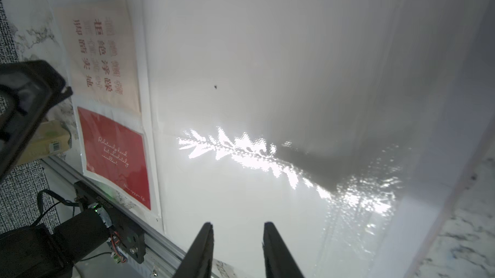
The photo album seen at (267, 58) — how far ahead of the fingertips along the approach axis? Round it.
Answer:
~5 cm
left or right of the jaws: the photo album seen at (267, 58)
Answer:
right
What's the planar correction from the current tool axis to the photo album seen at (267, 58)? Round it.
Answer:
right 2 cm, up 8 cm
